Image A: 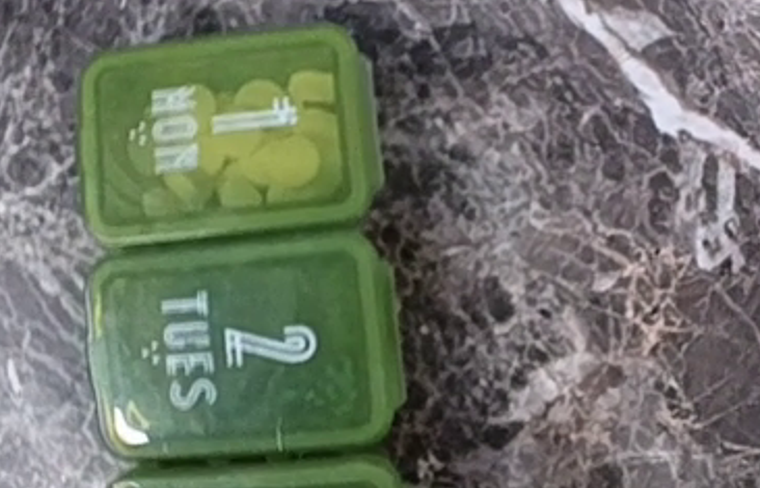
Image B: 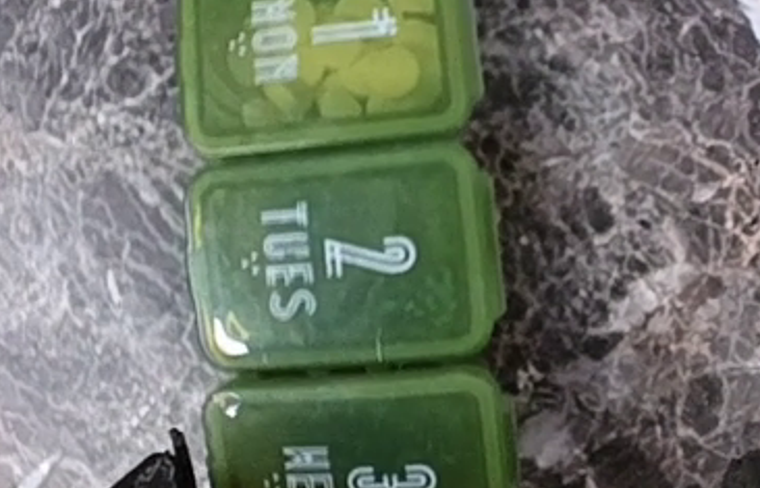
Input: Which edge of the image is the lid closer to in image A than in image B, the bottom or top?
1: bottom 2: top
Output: 1
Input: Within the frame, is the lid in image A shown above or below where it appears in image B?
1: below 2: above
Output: 1
